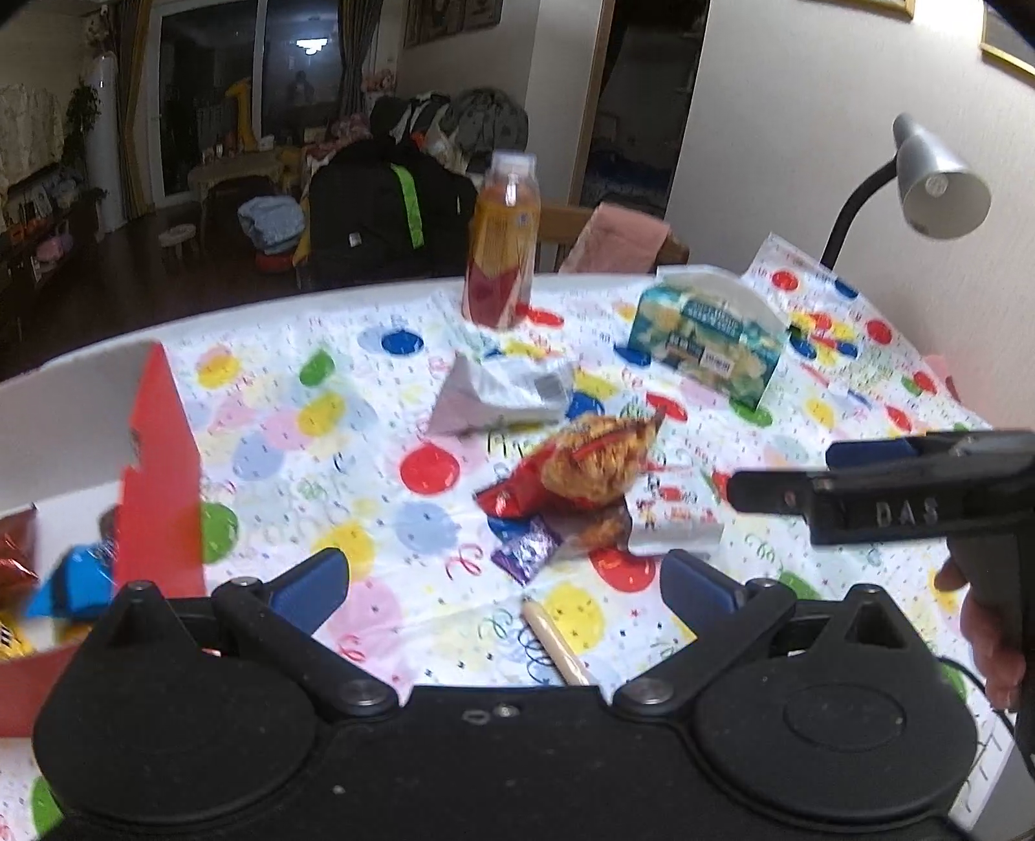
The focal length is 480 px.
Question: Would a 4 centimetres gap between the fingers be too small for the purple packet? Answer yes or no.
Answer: no

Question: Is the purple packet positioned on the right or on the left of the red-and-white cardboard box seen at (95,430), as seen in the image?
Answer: right

